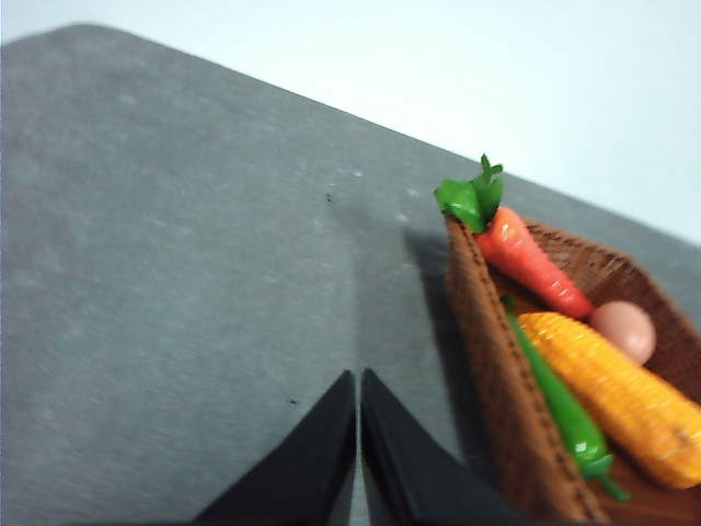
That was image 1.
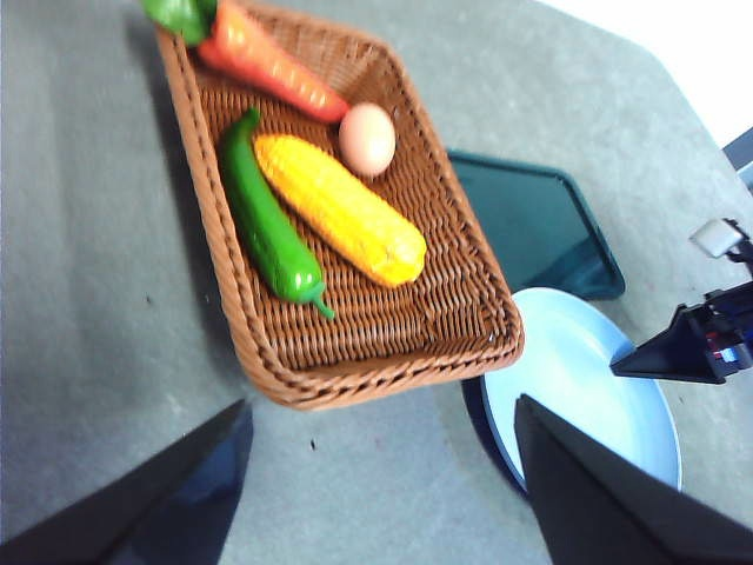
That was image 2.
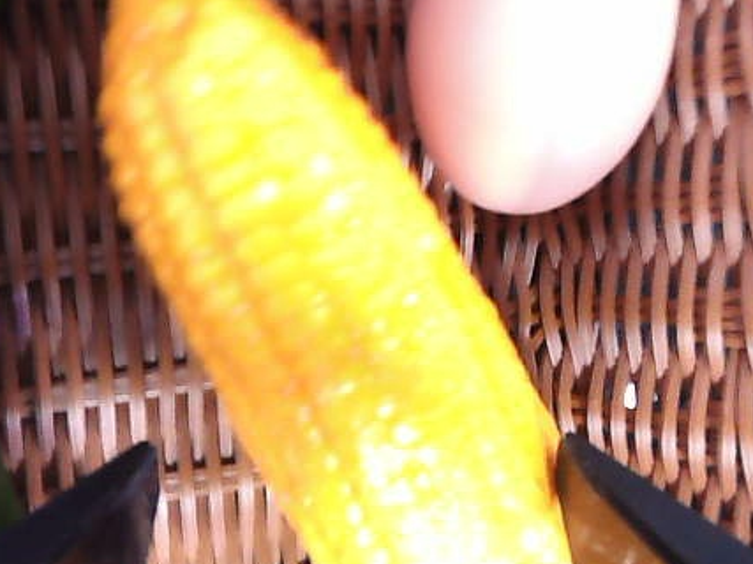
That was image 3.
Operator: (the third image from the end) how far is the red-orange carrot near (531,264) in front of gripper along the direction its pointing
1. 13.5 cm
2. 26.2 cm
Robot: 2
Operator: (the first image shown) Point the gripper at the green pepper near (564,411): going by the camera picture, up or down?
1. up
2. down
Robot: 2
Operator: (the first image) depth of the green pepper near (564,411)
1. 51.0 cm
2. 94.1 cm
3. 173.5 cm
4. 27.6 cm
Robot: 4
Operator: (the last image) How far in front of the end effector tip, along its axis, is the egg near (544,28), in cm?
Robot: 2.8 cm
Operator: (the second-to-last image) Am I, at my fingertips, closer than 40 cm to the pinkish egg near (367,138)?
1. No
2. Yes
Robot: 2
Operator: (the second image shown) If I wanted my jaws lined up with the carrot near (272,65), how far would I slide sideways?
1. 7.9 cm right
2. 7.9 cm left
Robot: 2
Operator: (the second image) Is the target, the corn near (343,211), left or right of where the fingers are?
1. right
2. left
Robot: 2
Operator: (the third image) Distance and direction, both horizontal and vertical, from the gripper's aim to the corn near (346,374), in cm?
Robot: 0.3 cm left / 1.9 cm up
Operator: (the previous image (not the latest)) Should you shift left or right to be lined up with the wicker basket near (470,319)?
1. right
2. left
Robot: 1
